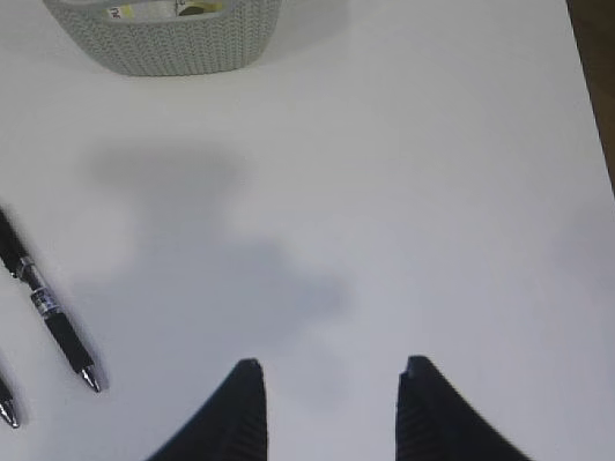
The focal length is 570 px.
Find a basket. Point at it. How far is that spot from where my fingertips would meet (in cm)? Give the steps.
Where the fingertips would meet: at (329, 374), depth ≈ 12.1 cm
Basket: at (221, 41), depth ≈ 36.0 cm
Forward = object depth − fingertip depth = 36.0 − 12.1 = 23.9 cm
Right of the fingertips ≈ -7.1 cm
Down from the fingertips ≈ -16.1 cm
Straight-line distance = √(forward² + right² + down²) = √(23.9² + (-7.1)² + (-16.1)²) = 29.7 cm
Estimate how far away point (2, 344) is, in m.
0.35
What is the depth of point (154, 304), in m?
0.36
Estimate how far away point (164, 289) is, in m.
0.36
